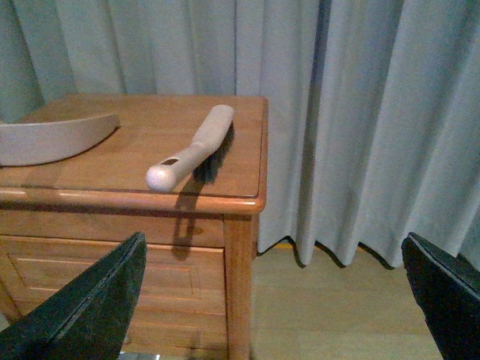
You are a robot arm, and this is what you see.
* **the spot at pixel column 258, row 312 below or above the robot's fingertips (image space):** Below
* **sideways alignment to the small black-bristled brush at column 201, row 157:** Left by 5.8 centimeters
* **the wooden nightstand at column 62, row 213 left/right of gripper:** Left
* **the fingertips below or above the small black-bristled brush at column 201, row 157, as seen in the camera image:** Below
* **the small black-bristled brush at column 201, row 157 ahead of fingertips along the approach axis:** 23.1 centimeters
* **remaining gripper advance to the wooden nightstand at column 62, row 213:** 27.6 centimeters
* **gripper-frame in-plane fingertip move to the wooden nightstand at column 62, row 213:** Left by 26.8 centimeters, down by 19.9 centimeters
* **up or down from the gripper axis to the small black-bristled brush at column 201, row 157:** Down
